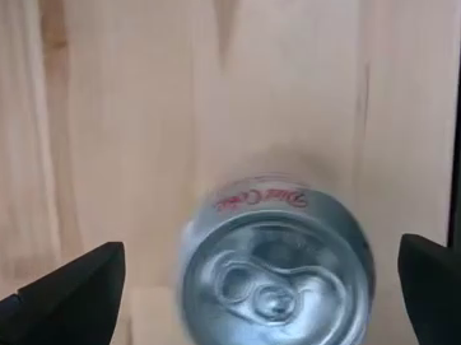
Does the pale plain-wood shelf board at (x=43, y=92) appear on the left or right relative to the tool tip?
Going by the photo, left.
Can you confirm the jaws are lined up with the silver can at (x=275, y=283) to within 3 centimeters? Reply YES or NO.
YES.
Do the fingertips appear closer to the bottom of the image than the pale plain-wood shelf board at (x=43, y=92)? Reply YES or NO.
YES.
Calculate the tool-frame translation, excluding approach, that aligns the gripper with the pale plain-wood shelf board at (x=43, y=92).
Move the gripper 11.1 centimeters left and 2.6 centimeters up.
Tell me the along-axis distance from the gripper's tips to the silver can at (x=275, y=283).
Around 1.3 centimeters forward.
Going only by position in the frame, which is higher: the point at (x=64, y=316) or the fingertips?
In the frame, the fingertips appear higher than the point at (x=64, y=316).
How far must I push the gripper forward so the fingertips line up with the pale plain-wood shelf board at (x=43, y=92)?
Close to 15.5 centimeters.
